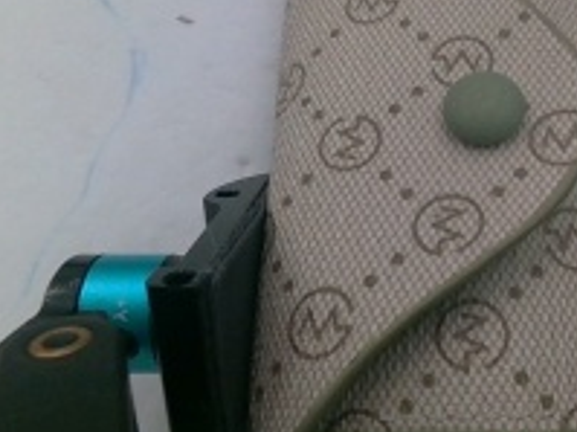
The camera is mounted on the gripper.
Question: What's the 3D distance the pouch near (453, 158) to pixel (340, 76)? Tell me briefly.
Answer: 2.0 cm or so.

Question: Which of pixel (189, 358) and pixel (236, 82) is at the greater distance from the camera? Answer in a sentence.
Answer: It's pixel (236, 82).

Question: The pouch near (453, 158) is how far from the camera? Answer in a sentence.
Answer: I'd estimate 7.0 cm.

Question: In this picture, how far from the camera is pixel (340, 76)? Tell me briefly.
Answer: 8.0 cm from the camera.

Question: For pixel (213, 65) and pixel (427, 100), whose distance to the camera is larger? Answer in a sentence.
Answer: Pixel (213, 65) is farther.

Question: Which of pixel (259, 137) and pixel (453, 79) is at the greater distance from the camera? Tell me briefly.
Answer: Pixel (259, 137).

